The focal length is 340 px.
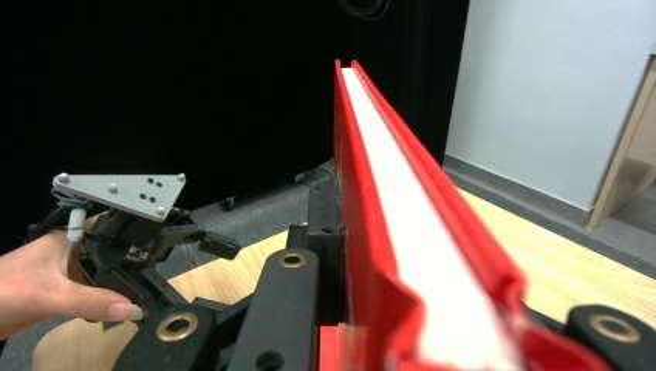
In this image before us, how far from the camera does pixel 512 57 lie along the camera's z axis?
140.4 cm

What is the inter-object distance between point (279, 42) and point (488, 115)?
1017 mm

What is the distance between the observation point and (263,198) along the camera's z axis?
1728mm

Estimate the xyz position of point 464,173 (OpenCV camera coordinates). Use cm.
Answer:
(74.5, -6.3, 180.9)

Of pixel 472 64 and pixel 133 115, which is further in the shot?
pixel 472 64

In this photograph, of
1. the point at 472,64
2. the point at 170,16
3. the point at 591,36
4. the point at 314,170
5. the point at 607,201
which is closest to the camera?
the point at 170,16

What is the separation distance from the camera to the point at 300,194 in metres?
1.753

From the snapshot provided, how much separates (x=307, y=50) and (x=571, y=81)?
3.360 feet

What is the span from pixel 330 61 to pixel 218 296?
4.188ft

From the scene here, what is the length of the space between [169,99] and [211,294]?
0.995m

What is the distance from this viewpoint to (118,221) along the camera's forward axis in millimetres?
250

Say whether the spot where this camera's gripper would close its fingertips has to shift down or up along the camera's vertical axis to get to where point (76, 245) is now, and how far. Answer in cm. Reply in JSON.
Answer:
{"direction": "down", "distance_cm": 3.9}

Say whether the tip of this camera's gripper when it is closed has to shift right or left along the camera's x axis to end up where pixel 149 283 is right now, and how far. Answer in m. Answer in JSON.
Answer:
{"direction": "left", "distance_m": 0.151}

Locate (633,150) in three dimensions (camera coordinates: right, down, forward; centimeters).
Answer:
(108.6, -12.4, 118.0)

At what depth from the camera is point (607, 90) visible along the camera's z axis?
116.9 cm

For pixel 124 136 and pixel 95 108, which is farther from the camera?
pixel 124 136

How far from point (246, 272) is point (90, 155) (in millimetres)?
1015

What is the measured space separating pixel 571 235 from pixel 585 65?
64.5 cm

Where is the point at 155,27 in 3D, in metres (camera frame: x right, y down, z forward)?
(-0.545, -0.506, 1.061)

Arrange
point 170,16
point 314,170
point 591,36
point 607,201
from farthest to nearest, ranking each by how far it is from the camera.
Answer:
point 314,170
point 607,201
point 591,36
point 170,16

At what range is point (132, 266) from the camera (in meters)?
0.269

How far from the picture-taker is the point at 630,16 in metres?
1.065

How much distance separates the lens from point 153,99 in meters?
1.162

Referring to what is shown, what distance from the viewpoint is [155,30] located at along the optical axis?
106.6 cm

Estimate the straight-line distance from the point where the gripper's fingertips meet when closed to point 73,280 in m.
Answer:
0.261

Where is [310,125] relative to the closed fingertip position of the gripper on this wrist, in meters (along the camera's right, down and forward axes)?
(-0.088, -0.290, 1.482)

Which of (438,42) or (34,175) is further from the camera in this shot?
(438,42)
